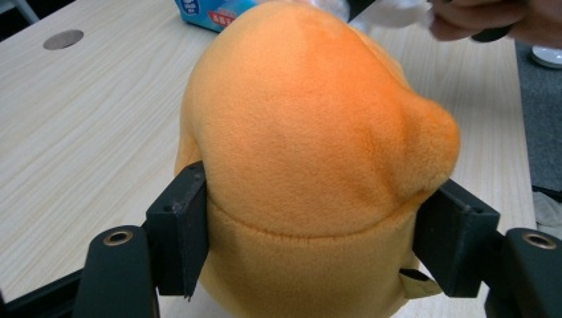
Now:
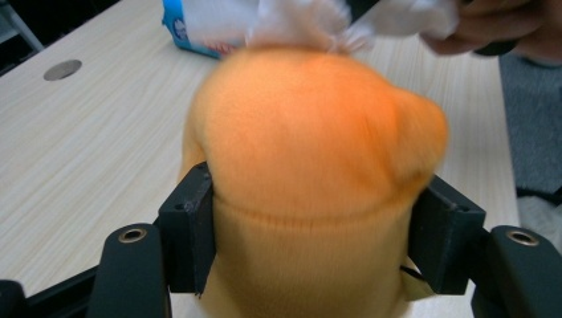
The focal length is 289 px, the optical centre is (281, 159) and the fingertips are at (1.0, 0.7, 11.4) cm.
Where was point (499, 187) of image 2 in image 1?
[514, 176]
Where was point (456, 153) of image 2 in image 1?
[471, 138]
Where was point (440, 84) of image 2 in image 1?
[456, 68]
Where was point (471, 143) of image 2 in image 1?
[486, 130]
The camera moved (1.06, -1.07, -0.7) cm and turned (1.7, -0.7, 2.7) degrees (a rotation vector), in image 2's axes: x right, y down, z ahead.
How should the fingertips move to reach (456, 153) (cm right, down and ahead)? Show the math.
Same point in image 1: (471, 138)
Lens distortion: small
Corrected for the turn = (471, 138) rotated by (-1.7, 0.7, -2.7) degrees = (475, 137)
Disparity in x = 475 - 456 = 19 px
Pixels from centre = 475 - 281 = 194 px
Depth = (focal length * move right - pixels from centre * move ahead) / disparity = (289 * 1.06 - 194 * (-0.7)) / 19 = (306.34 - (-135.8)) / 19 = 442.14 / 19 = 23.3 cm
Right of the camera ≈ 14.3 cm
Down from the camera ≈ -0.5 cm
Offset = (right, down, depth) - fingertips = (14.3, -0.5, 23.3) - (1.0, 0.7, 11.4) = (13.3, -1.2, 11.9) cm
Between the fingers? no
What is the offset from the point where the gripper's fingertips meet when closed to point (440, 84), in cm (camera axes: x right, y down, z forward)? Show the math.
Same point in image 1: (456, 68)
Lens distortion: small
Corrected for the turn = (456, 68) rotated by (-1.7, 0.7, -2.7) degrees = (455, 69)
Disparity in x = 455 - 440 = 15 px
Pixels from centre = 455 - 281 = 174 px
Depth = (focal length * move right - pixels from centre * move ahead) / disparity = (289 * 1.06 - 174 * (-0.7)) / 15 = (306.34 - (-121.8)) / 15 = 428.14 / 15 = 28.5 cm
Right of the camera ≈ 15.9 cm
Down from the camera ≈ -7.5 cm
Offset = (right, down, depth) - fingertips = (15.9, -7.5, 28.5) - (1.0, 0.7, 11.4) = (14.9, -8.2, 17.1) cm
Between the fingers? no
